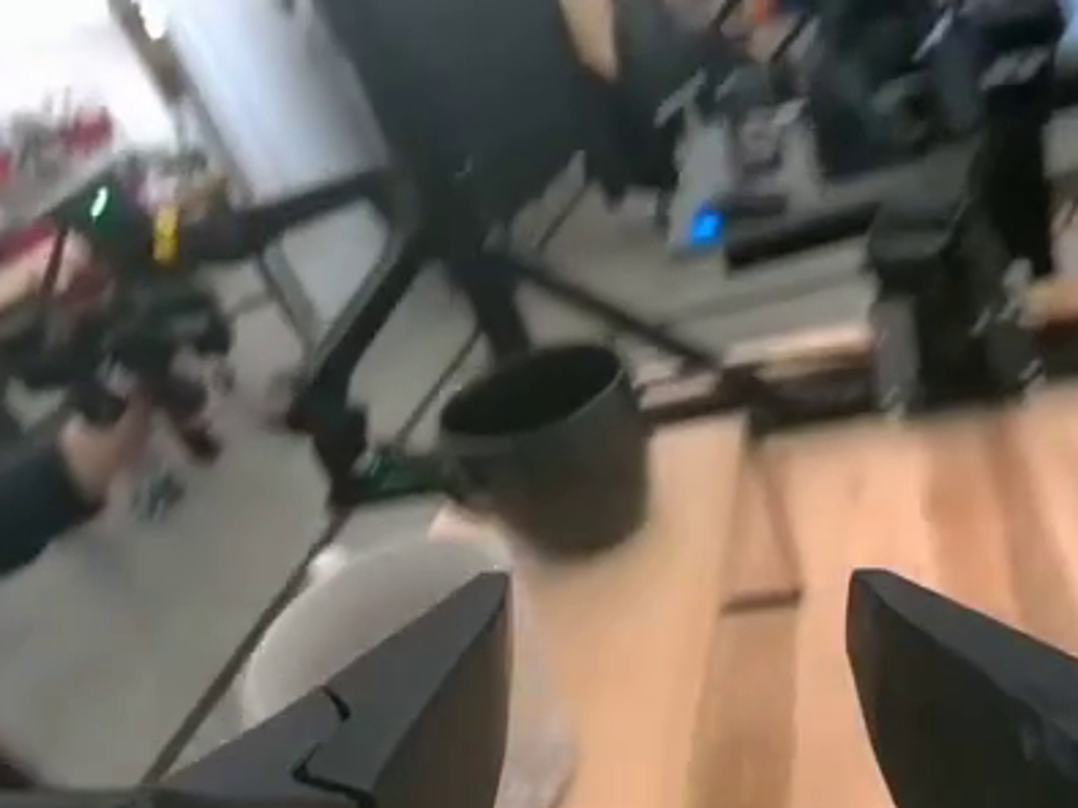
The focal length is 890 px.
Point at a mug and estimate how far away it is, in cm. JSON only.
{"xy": [552, 388], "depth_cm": 50.3}
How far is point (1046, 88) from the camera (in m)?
0.507
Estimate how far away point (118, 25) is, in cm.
430.4
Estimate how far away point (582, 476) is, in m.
0.430
